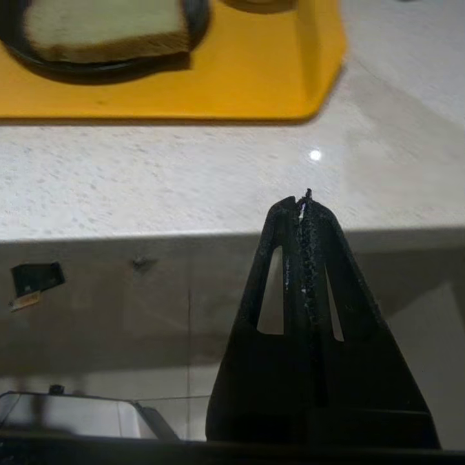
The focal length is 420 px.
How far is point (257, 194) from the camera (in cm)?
31.3
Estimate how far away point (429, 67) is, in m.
0.40
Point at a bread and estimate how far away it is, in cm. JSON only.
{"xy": [80, 31], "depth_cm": 33.6}
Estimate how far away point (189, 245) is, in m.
0.30
